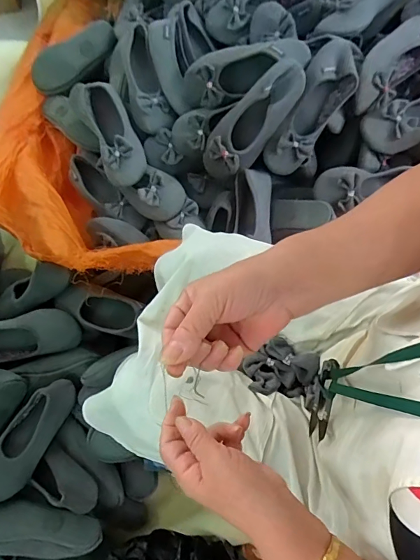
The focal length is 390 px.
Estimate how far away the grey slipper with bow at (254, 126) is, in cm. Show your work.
Opposite edges: (294, 60), (212, 176)
Actual size across the line of sight ≈ 27.4 cm
Size in pixels = √((294 - 212)² + (176 - 60)²) = 142 px
Depth = focal length · actual size / size in pixels = 390 · 27.4 / 142 = 75.3 cm
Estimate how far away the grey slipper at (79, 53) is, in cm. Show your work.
Opposite edges: (33, 83), (116, 37)
Actual size across the line of sight ≈ 25.5 cm
Size in pixels = √((116 - 33)² + (83 - 37)²) = 95 px
Depth = focal length · actual size / size in pixels = 390 · 25.5 / 95 = 104.7 cm
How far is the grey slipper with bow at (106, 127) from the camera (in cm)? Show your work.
Opposite edges: (81, 83), (132, 185)
Actual size across the line of sight ≈ 24.2 cm
Size in pixels = √((132 - 81)² + (185 - 83)²) = 114 px
Depth = focal length · actual size / size in pixels = 390 · 24.2 / 114 = 82.8 cm
